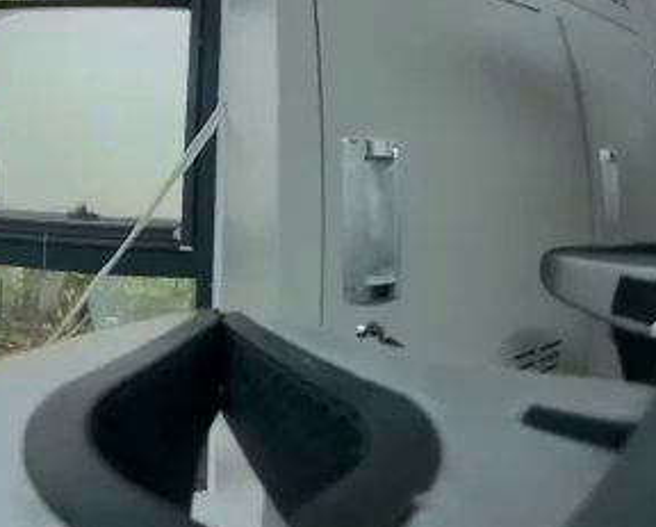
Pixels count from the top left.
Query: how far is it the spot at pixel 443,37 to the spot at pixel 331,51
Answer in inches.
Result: About 4.1 in.
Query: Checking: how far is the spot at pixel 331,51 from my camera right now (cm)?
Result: About 20.8 cm.
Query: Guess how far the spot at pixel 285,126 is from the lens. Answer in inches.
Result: About 8.0 in.
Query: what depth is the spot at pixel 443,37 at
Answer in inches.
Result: About 9.5 in.
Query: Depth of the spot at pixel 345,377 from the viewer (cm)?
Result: About 8.3 cm.
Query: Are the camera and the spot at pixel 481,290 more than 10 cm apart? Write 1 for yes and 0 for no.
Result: 1
